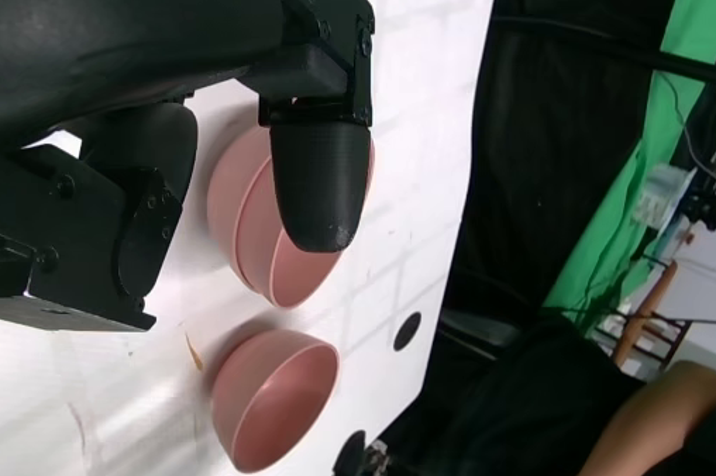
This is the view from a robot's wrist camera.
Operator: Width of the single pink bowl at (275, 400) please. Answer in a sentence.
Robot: From the image, the width of the single pink bowl at (275, 400) is estimated at 10.3 centimeters.
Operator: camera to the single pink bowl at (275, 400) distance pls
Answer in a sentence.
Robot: The camera is separated from the single pink bowl at (275, 400) by 49.8 centimeters.
